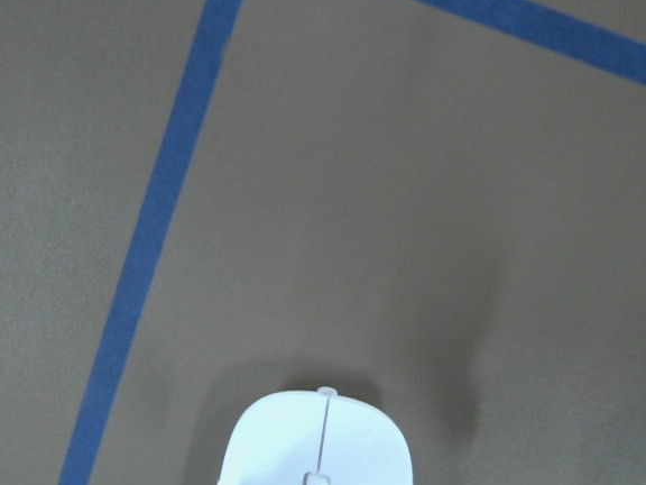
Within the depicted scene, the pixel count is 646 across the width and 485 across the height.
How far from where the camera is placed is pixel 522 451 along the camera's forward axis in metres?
0.17

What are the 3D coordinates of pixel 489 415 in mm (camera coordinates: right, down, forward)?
(55, 57, 171)

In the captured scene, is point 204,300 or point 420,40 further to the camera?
point 204,300

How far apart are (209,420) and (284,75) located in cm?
11.8

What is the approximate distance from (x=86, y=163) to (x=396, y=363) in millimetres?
120

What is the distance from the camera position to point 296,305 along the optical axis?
171 mm

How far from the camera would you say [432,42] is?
15.2 cm

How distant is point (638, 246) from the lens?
0.16m

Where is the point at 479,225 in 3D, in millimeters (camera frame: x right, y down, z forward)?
(48, -5, 161)

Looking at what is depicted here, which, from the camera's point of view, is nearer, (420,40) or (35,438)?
(420,40)

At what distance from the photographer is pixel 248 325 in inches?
6.82

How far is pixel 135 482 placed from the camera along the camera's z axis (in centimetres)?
18.7

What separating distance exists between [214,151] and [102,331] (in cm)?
7.4

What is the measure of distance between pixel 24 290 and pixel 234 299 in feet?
0.24

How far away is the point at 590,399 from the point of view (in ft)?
0.55

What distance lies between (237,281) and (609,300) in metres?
0.12

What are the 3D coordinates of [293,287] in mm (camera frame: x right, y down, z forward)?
(-10, 15, 170)

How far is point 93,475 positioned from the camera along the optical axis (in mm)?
188

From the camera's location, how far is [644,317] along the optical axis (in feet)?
0.53

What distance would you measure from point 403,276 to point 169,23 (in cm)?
10.6

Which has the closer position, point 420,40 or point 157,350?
point 420,40
